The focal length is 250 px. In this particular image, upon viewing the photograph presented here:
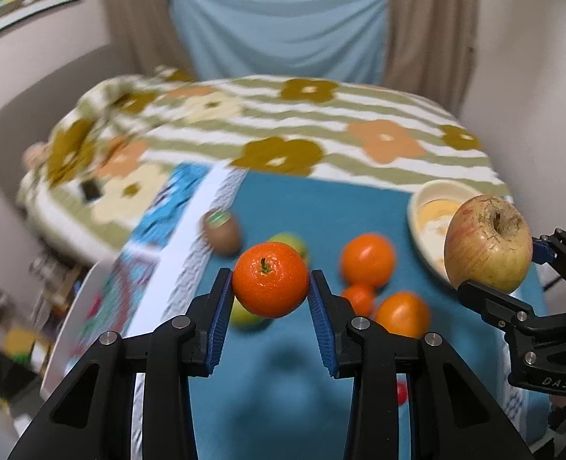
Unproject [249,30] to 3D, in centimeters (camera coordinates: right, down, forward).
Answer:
(-19.0, -118.7, 112.6)

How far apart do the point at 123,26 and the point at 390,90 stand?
1.68m

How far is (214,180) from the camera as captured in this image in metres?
0.39

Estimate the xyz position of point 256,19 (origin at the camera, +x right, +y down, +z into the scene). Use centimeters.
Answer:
(-14.2, -123.2, 106.8)

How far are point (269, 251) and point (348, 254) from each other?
16.2 cm

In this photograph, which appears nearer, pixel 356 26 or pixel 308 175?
pixel 308 175

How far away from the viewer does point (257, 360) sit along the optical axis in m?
0.22

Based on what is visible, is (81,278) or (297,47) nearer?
(81,278)

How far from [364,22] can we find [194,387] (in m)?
1.67

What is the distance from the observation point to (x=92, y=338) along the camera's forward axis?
0.708ft

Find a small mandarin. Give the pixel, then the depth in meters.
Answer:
[270, 280], 0.104 meters

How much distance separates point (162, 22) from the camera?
0.97 m

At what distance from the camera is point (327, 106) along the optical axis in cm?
92.7

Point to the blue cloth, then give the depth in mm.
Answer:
(273,409), 192 mm

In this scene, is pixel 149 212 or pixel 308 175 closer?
pixel 149 212

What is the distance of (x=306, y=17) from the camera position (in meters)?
1.04

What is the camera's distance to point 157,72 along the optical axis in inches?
50.29

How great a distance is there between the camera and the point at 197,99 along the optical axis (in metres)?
0.95

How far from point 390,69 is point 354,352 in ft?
5.05
